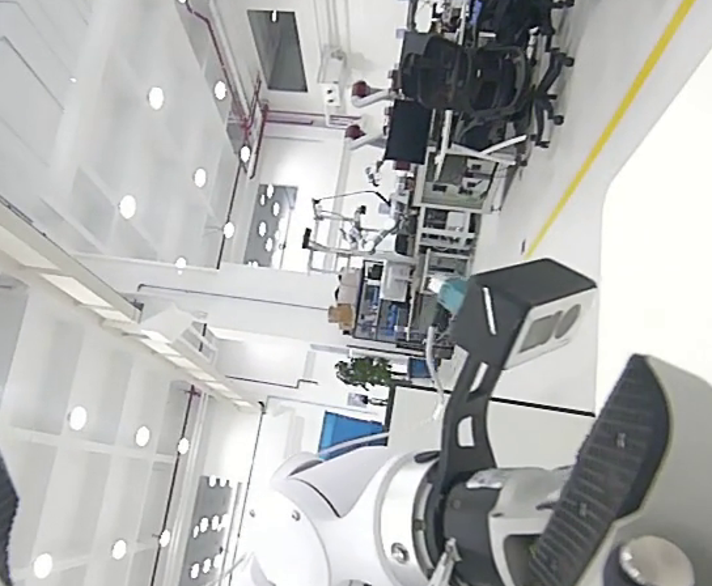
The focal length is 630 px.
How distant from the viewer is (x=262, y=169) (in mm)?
6525

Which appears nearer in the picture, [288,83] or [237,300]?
[237,300]

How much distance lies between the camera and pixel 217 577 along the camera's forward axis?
5885 mm

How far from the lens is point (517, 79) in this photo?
4.430 meters

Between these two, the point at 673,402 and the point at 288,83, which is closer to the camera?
the point at 673,402

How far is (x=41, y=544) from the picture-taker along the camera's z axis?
4.305m

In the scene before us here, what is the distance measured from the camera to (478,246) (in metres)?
6.056

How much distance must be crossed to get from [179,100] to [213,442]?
3406 mm

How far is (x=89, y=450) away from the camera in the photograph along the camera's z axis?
16.080 ft

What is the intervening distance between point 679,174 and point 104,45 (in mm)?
4644

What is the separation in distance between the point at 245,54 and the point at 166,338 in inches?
121.93

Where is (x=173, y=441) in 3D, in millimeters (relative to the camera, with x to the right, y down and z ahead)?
(-1851, 1525, 6252)

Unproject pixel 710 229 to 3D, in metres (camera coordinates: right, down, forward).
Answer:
(0.247, -0.043, 0.489)

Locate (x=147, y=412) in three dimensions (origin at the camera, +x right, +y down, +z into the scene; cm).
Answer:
(-198.6, 114.4, 583.3)

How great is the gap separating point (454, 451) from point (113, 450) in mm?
5538

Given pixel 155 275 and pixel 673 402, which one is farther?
pixel 155 275

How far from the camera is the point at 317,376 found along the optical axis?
6511 mm

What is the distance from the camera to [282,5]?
618.6cm

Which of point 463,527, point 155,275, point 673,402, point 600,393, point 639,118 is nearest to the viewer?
point 673,402

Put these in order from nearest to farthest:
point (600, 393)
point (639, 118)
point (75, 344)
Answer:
point (600, 393)
point (639, 118)
point (75, 344)

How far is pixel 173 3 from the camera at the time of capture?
5.474 m

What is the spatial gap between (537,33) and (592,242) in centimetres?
195.3

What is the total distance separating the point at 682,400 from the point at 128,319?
509.0cm
